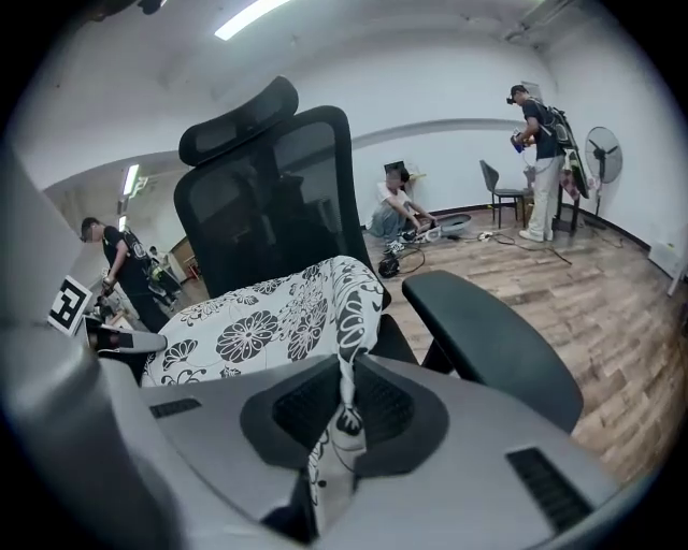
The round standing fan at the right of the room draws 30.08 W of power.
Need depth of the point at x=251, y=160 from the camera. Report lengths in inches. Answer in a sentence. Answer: The point at x=251, y=160 appears at a camera distance of 12.2 inches.
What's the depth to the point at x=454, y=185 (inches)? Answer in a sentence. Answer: The distance from the camera to the point at x=454, y=185 is 77.4 inches.
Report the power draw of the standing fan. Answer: The standing fan draws 30.08 W.
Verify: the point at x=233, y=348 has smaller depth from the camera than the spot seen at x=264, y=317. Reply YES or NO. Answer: YES
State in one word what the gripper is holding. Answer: Cloth
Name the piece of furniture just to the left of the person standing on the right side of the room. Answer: A dark chair
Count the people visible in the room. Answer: Three people
